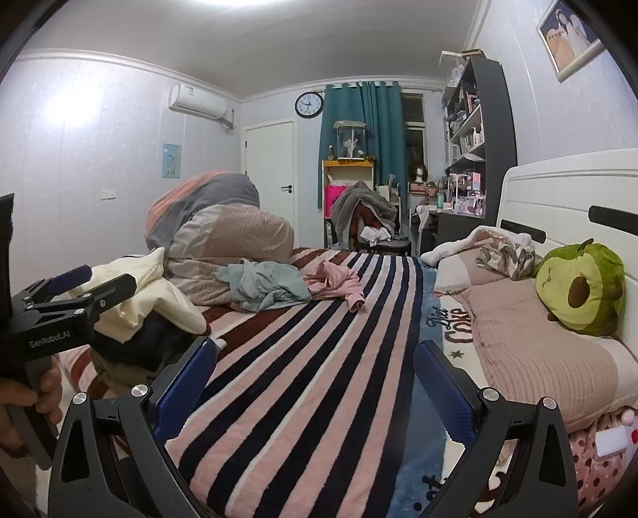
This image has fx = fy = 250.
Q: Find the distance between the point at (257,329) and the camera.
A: 64.5 cm.
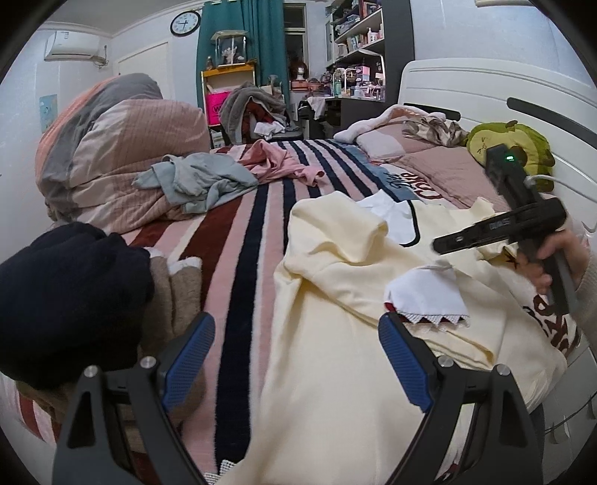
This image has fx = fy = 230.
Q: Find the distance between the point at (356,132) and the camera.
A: 104.3 cm.
